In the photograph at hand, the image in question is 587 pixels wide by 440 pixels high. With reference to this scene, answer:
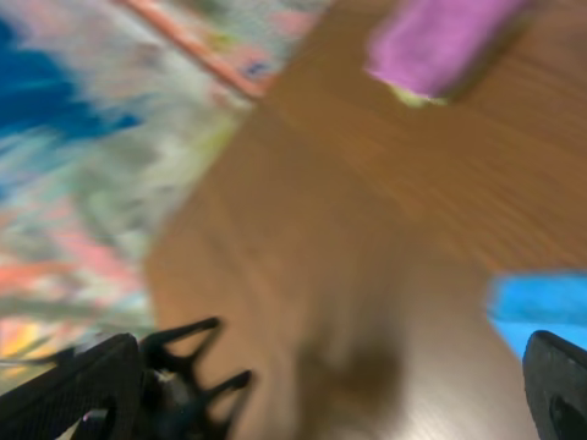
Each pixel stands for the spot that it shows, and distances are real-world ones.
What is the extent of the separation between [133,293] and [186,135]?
1.827 ft

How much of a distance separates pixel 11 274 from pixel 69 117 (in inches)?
19.06

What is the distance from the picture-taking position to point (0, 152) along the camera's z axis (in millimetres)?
966

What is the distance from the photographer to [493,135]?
0.41m

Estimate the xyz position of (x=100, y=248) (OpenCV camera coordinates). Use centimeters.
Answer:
(-55.2, 8.3, 118.9)

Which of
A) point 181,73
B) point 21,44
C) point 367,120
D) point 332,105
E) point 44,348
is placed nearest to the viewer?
point 367,120

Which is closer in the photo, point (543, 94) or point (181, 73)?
point (543, 94)

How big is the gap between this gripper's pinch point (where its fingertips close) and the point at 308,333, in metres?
0.42

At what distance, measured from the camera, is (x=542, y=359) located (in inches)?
3.28

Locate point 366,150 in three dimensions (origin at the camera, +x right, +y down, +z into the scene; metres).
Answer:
(0.102, -0.096, 0.544)

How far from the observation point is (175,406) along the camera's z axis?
1.216ft

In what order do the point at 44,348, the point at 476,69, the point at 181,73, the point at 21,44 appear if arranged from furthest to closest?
the point at 44,348 → the point at 181,73 → the point at 21,44 → the point at 476,69

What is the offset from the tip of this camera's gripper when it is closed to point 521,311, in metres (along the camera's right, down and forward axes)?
(0.191, 0.045, 0.234)

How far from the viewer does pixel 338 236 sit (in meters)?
0.52

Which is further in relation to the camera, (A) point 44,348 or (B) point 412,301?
(A) point 44,348

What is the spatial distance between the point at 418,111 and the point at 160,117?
29.63 inches

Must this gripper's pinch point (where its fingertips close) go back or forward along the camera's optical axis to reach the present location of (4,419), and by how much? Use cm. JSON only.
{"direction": "back", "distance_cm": 3.3}

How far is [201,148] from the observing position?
3.685ft

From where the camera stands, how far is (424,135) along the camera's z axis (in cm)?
48.0

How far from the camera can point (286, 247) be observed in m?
0.59

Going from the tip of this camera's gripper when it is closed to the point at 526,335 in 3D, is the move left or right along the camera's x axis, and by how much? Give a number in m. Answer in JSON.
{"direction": "right", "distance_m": 0.189}

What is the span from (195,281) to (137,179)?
507mm

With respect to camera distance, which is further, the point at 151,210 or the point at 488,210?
the point at 151,210

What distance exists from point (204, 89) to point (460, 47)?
752 millimetres

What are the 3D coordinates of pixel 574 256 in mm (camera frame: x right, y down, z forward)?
(239, 31, 318)

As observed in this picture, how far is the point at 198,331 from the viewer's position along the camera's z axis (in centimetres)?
41.7

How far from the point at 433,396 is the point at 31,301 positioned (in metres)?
1.23
